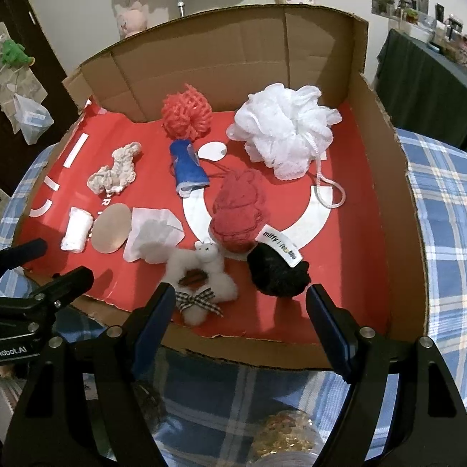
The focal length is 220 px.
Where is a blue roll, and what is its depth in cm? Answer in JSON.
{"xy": [187, 167], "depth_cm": 19.8}
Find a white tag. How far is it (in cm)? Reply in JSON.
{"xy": [278, 245], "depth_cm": 13.9}
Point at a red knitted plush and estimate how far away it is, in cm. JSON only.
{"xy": [239, 212], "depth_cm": 15.3}
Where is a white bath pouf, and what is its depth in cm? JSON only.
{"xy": [283, 131], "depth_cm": 16.9}
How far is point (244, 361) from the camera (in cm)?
10.3
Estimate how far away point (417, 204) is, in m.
0.17
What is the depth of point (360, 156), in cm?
16.8
